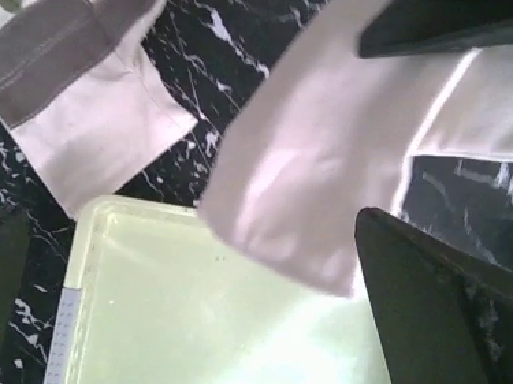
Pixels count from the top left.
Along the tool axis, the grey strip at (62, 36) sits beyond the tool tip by 27.5 cm.
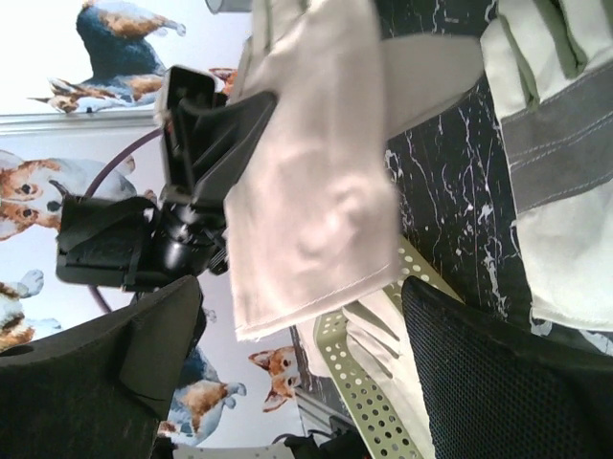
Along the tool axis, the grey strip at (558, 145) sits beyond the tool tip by 12.8 cm.
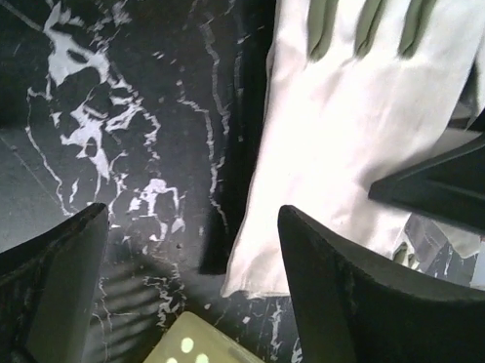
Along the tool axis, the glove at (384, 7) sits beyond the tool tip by 12.8 cm.
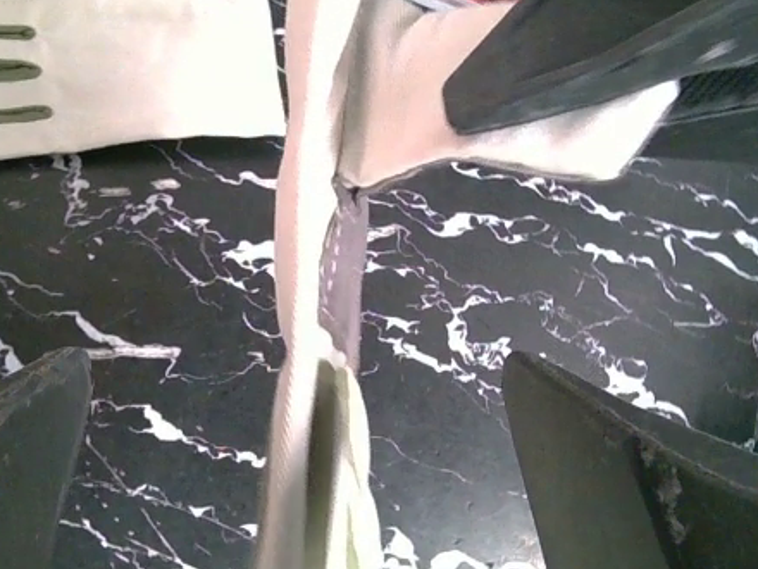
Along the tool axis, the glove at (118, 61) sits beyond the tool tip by 34.3 cm.
